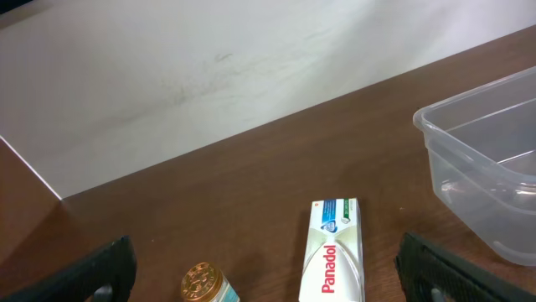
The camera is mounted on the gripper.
Q1. fingertips to the container at (205, 286) under 0.08 m? Yes or no?
A1. no

Q2. Shift the hand to face the box at (332, 276): how much over and up or down? Answer in a sentence.
A2. Go 0.056 m to the right and 0.127 m down.

Q3. what depth is the box at (332, 276) at
Tell me briefly.
A3. Somewhere near 0.233 m.

